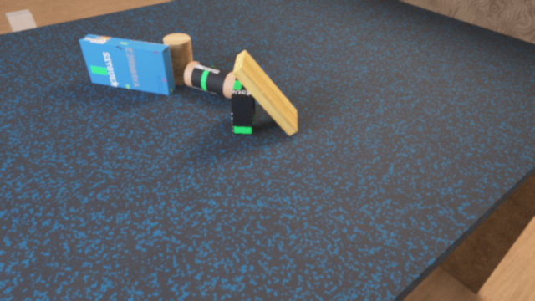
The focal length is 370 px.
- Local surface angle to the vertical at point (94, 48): 0 deg
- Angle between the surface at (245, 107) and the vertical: 0 deg
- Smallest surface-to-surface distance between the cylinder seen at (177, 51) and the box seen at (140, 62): 0.4 inches
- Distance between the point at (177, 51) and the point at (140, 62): 2.8 inches
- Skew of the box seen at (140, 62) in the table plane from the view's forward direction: 77 deg
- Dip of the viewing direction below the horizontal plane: 39 deg
